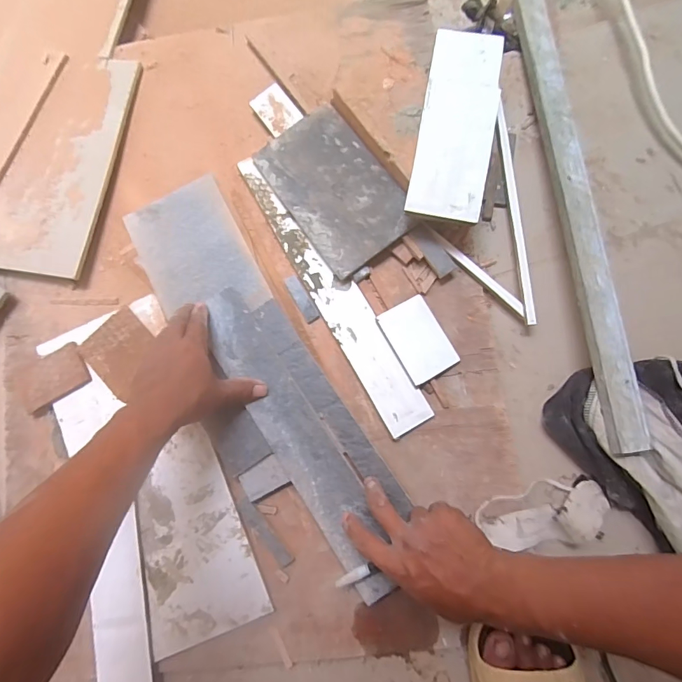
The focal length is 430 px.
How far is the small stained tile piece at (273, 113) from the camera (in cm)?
55.7
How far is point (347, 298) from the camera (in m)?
0.517
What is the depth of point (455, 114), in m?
0.476
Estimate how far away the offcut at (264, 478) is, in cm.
48.7
